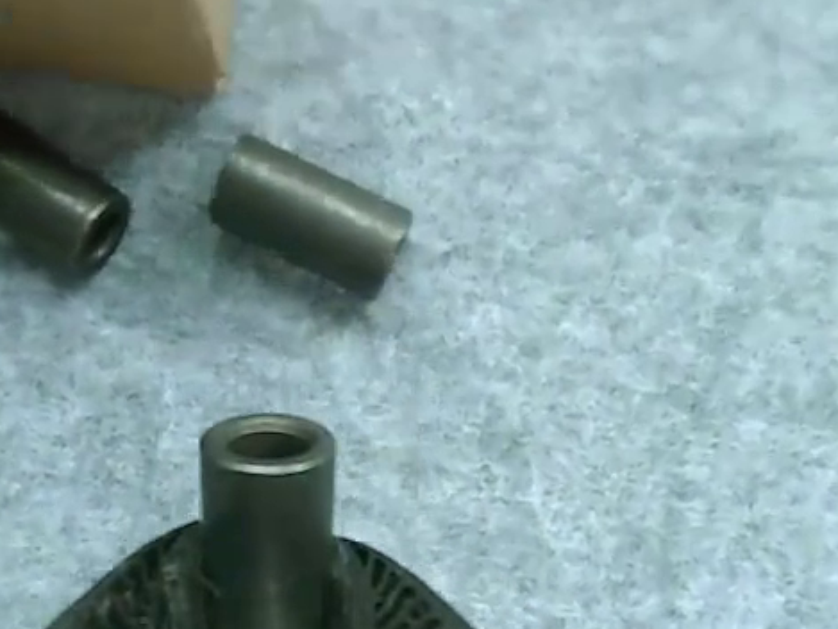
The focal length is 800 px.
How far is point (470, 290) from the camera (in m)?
0.159
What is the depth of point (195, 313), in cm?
15.9
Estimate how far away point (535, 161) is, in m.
0.159
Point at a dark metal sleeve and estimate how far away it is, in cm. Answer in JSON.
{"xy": [276, 201], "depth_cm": 14.5}
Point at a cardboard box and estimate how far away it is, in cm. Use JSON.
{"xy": [142, 27], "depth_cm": 13.0}
